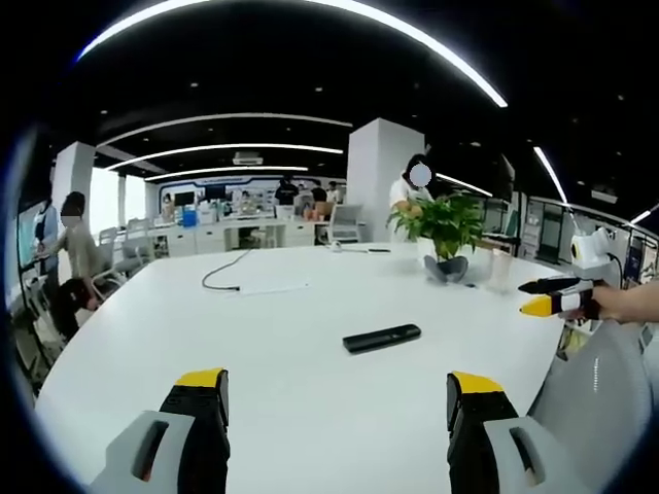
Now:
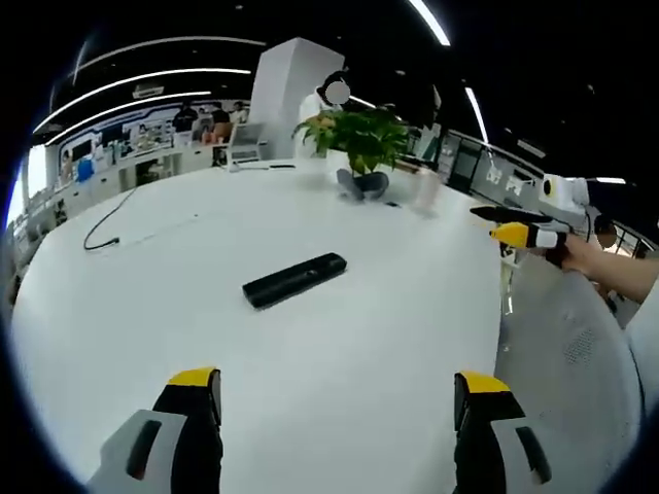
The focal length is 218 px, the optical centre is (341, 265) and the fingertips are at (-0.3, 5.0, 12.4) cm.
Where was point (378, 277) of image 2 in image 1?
[445, 343]
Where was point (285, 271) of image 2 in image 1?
[374, 333]
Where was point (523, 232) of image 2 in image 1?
[547, 302]
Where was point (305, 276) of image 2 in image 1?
[388, 338]
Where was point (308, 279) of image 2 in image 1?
[390, 340]
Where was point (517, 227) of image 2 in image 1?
[542, 300]
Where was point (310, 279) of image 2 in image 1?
[392, 340]
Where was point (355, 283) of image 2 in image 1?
[426, 347]
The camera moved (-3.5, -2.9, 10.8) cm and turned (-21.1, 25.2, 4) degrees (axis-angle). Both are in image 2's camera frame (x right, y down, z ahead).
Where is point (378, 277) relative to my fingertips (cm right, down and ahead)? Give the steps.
Same point in image 1: (445, 343)
Lens distortion: too large to triangulate
Depth by eye: about 32.5 cm
Right of the camera = (x - centre x) * depth / focal length = (378 - 341) * 32.5 / 218 = 5.5 cm
Down from the camera = (y - centre y) * depth / focal length = (277 - 265) * 32.5 / 218 = 1.8 cm
From the fingertips = (right, down, depth) - fingertips = (5.5, 1.8, 32.5) - (-0.3, 5.0, 12.4) = (5.8, -3.2, 20.1) cm
Between the fingers? no
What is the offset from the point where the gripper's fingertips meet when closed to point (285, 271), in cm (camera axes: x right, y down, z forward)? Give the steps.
Same point in image 1: (374, 333)
Lens distortion: too large to triangulate
Depth by eye: about 28.1 cm
Right of the camera = (x - centre x) * depth / focal length = (285 - 341) * 28.1 / 218 = -7.2 cm
Down from the camera = (y - centre y) * depth / focal length = (271 - 265) * 28.1 / 218 = 0.8 cm
From the fingertips = (right, down, depth) - fingertips = (-7.2, 0.8, 28.1) - (-0.3, 5.0, 12.4) = (-6.9, -4.2, 15.7) cm
Between the fingers? no
